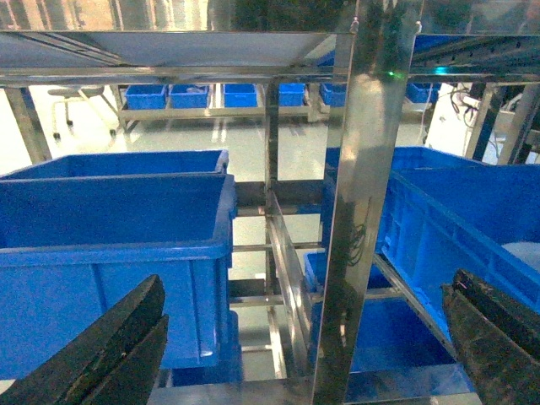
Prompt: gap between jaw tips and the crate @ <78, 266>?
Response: 334 mm

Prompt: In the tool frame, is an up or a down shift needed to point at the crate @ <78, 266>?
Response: down

